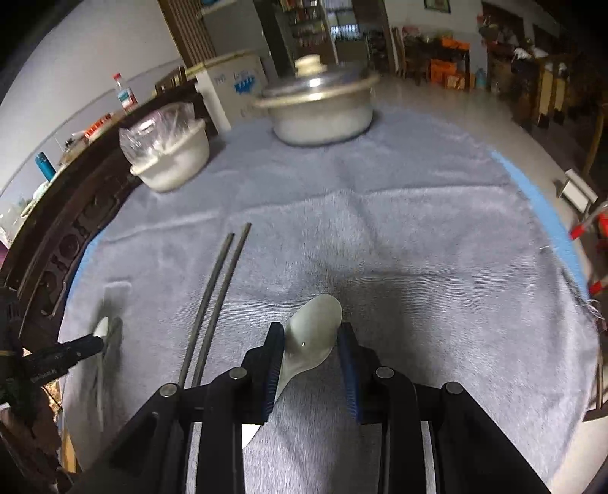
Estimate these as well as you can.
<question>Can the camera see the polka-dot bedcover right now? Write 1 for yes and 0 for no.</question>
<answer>0</answer>
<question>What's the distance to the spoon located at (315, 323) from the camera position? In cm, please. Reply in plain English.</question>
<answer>The camera is separated from the spoon located at (315, 323) by 11.9 cm.</answer>
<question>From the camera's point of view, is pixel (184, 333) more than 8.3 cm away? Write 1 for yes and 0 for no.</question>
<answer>1</answer>
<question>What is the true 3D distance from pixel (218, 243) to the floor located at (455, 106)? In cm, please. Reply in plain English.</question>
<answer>The segment joining pixel (218, 243) and the floor located at (455, 106) has a length of 291.7 cm.</answer>
